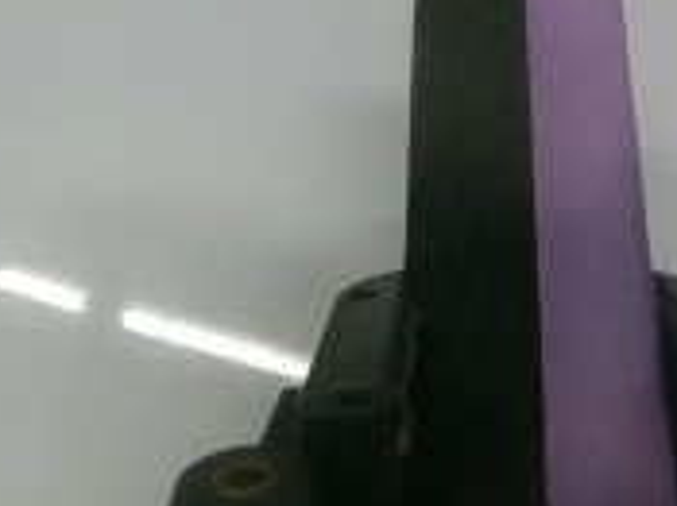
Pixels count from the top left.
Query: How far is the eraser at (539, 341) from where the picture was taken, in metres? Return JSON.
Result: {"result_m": 0.090}
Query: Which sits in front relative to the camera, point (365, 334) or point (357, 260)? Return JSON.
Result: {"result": "point (365, 334)"}
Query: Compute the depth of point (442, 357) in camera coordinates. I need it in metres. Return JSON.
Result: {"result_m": 0.091}
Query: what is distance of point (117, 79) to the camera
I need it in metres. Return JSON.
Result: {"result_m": 0.200}
